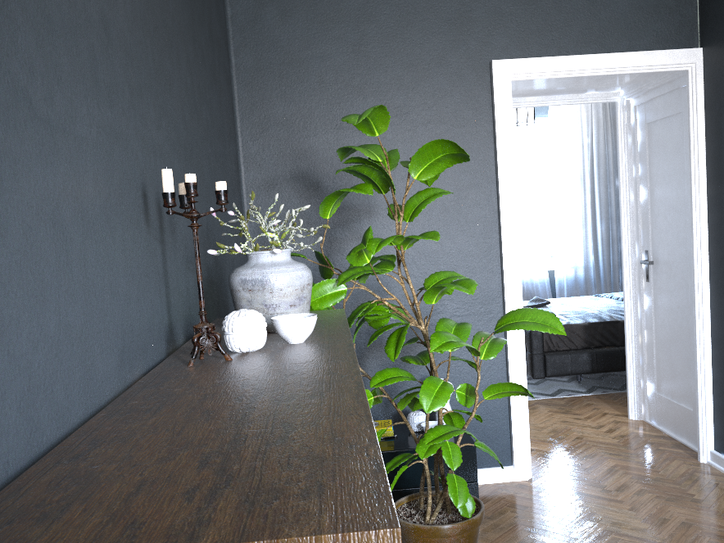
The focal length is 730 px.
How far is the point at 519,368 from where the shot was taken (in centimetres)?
393

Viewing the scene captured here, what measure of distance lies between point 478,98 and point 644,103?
1434 millimetres

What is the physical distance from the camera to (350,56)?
3.84m

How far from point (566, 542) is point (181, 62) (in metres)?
2.52

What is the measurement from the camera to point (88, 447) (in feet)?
3.30

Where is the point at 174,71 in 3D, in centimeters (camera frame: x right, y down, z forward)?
(-58, -61, 226)

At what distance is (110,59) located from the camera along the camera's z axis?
5.07 ft

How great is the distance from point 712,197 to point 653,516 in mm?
1704

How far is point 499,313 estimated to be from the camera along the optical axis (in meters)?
3.95

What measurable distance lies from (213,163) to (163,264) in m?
1.12

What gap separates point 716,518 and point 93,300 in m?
3.11

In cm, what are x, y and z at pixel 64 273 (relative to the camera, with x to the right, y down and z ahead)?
(-48, 0, 117)

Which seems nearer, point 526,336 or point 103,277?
point 103,277

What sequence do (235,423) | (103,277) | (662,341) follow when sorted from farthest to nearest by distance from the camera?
(662,341) > (103,277) > (235,423)

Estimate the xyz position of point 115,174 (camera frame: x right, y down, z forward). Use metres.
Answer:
(-0.51, -0.20, 1.51)

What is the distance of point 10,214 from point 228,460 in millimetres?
449

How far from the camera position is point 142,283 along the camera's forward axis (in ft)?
5.42

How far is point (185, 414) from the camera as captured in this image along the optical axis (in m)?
1.16

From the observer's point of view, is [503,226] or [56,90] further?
[503,226]

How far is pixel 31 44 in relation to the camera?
3.67ft

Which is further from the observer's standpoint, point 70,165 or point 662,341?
point 662,341

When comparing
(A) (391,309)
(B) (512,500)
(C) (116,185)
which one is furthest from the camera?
(B) (512,500)

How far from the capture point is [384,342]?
3.93m
